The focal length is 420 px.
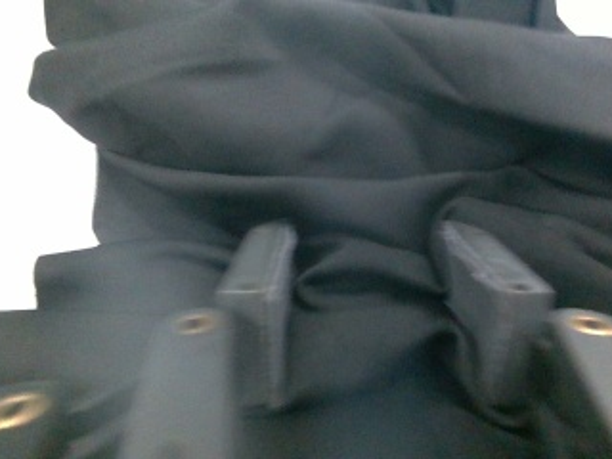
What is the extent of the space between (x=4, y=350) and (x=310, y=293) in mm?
70

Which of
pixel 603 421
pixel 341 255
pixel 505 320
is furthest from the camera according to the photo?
pixel 341 255

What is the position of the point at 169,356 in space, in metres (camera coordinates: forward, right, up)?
(0.062, -0.020, -0.019)

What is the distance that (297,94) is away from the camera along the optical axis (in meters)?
0.147

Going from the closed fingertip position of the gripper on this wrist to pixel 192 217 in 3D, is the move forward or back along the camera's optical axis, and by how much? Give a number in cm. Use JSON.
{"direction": "forward", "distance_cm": 2.7}

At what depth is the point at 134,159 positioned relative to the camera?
0.142 meters

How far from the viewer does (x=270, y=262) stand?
0.089 meters

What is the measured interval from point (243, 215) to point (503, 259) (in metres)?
0.079

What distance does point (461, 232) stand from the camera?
0.112 m

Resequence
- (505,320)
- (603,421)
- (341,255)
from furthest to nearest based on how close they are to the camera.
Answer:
(341,255)
(505,320)
(603,421)

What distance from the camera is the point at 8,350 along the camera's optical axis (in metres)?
0.096

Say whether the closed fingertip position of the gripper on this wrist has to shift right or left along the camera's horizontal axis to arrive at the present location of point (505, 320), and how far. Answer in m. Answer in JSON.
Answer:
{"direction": "right", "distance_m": 0.022}

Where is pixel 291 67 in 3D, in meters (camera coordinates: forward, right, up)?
(0.150, -0.005, 0.058)

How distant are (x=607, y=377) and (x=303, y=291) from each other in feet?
0.222

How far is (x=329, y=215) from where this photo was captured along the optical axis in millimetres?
127

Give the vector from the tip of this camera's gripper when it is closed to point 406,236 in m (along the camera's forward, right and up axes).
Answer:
(0.016, 0.016, 0.004)

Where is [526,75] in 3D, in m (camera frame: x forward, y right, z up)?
(0.126, 0.069, 0.048)

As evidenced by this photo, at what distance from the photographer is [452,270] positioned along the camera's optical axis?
9.7 centimetres

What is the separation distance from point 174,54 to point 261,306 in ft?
0.338

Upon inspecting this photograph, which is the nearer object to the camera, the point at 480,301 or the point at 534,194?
the point at 480,301

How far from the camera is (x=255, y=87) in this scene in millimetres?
145

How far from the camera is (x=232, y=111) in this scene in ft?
0.446

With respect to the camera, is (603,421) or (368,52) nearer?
(603,421)

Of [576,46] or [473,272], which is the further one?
[576,46]

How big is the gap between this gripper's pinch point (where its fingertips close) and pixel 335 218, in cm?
1.9

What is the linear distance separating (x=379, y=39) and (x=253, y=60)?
4.4 centimetres
